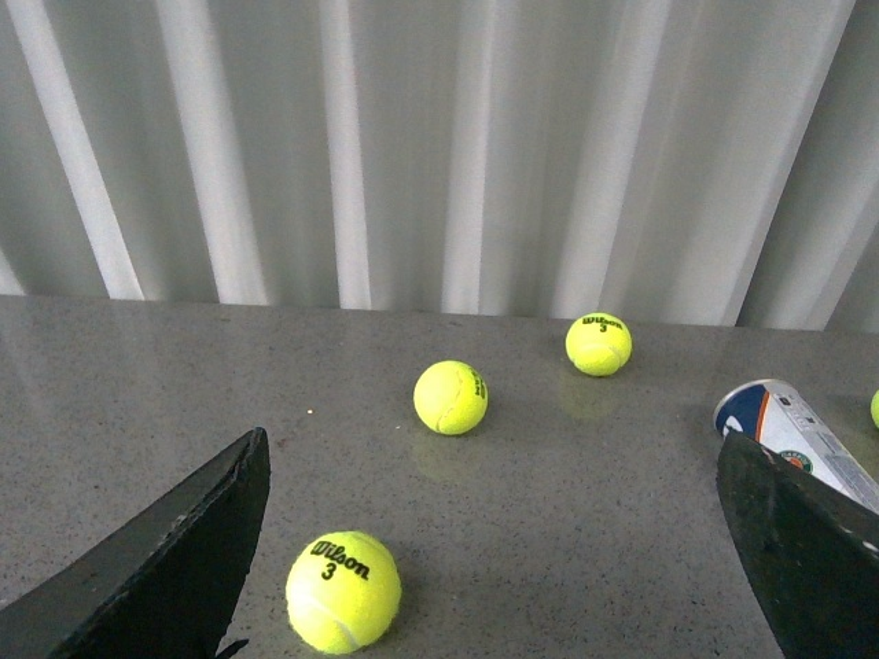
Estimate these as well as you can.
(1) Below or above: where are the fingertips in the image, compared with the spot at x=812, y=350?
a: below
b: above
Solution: a
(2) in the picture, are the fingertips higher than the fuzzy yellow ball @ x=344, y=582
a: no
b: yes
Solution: b
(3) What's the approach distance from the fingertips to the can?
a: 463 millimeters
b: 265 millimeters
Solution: b
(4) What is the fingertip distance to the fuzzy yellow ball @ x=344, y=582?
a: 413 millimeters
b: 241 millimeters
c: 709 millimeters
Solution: b
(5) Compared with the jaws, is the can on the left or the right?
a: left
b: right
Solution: b
